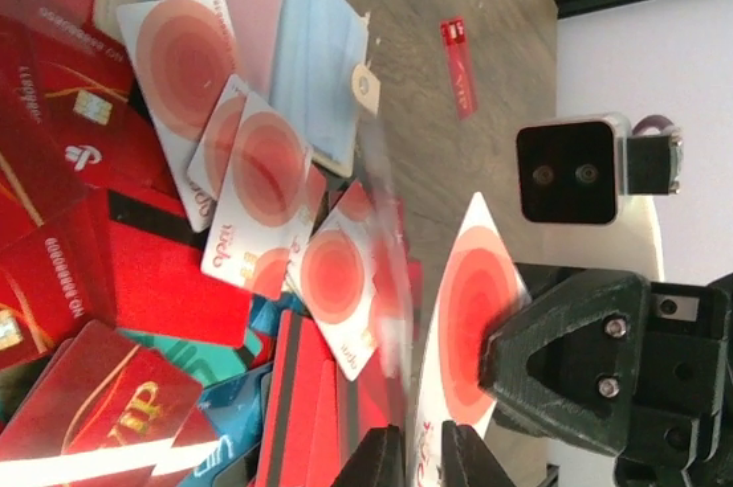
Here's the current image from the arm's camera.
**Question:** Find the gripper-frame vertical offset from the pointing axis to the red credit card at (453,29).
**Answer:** Move 2.7 in up.

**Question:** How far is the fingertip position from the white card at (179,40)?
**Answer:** Roughly 7.3 in.

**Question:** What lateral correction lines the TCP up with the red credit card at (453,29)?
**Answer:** Close to 1.2 in right.

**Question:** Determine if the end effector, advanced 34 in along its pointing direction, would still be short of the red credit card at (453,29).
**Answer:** no

